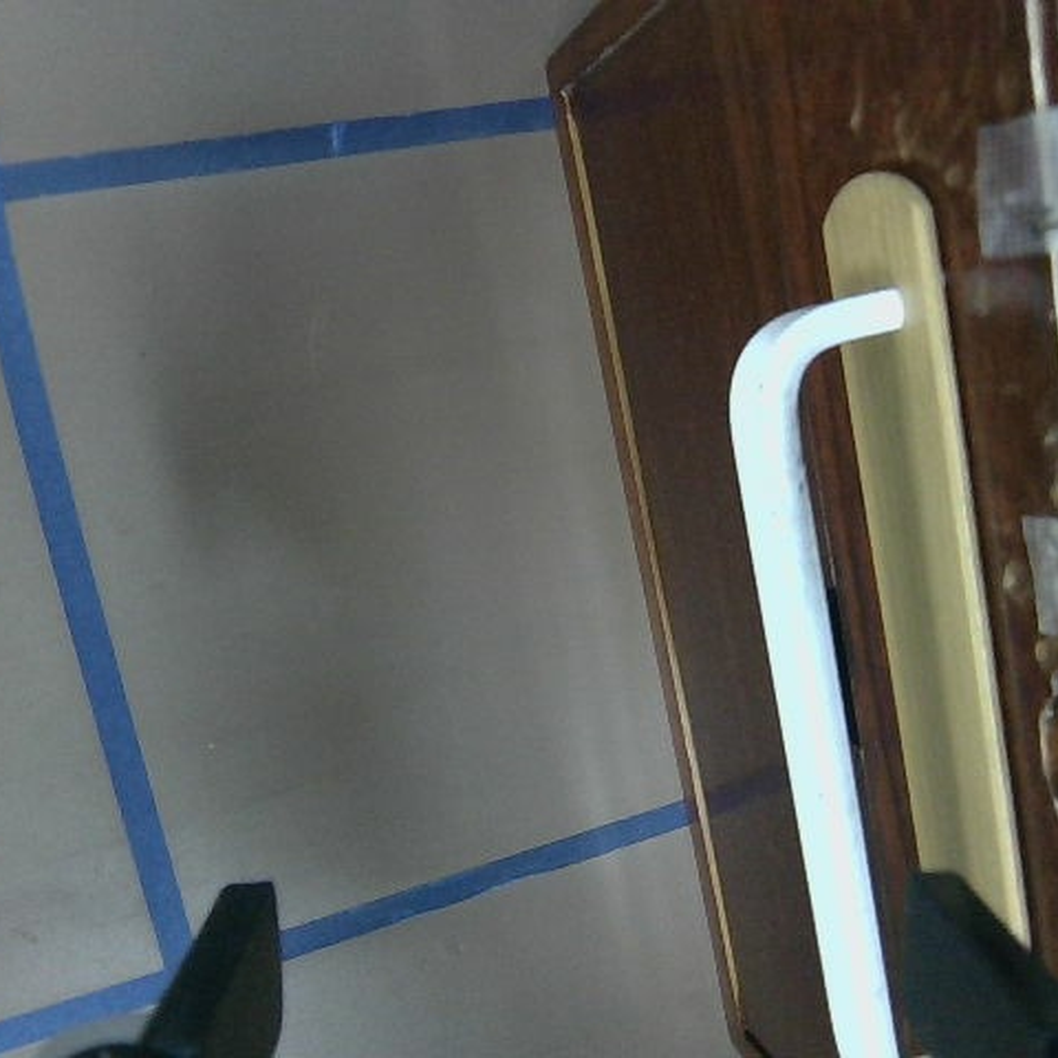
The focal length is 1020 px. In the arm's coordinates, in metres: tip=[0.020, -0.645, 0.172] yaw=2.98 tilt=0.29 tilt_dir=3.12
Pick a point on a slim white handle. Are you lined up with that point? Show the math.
Slim white handle: pixel (774, 362)
Going straight down, the gripper lands at: (394, 677)
Gap right in the image ≈ 0.042 m
Gap up in the image ≈ 0.085 m
Image right, in the arm's axes = (cos(yaw), sin(yaw)) = (cos(2.98), sin(2.98)) = (-0.987, 0.161)
Image up, in the arm's axes = (-sin(yaw), cos(yaw)) = (-0.161, -0.987)
Move = gap right * image right + gap up * image up = 0.042 * (-0.987, 0.161) + 0.085 * (-0.161, -0.987) = (-0.055, -0.077) m
Goal = tip + move = (0.020, -0.645) + (-0.055, -0.077) = (-0.035, -0.722) m
Length of the move = sqrt((-0.055)^2 + (-0.077)^2) = 0.095 m
Lined up (within 0.02 m)? 0.095 >= 0.02, so no
